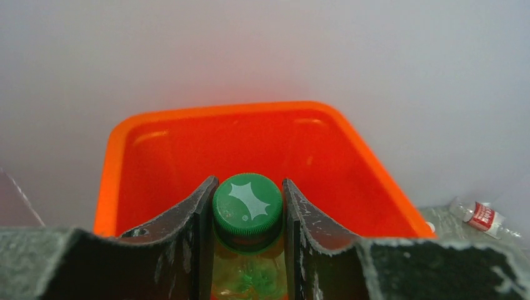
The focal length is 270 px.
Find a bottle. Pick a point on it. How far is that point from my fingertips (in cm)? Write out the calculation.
Where the fingertips would meet: at (253, 183), depth ≈ 14.9 cm
Bottle: at (472, 212), depth ≈ 72.4 cm
Forward = object depth - fingertip depth = 72.4 - 14.9 = 57.5 cm
Right of the fingertips ≈ 57.1 cm
Down from the fingertips ≈ 14.7 cm
Total distance = sqrt(forward^2 + right^2 + down^2) = sqrt(57.5^2 + 57.1^2 + 14.7^2) = 82.4 cm
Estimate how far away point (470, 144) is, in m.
0.589
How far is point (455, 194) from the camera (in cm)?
74.6
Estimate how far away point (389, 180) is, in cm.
30.4
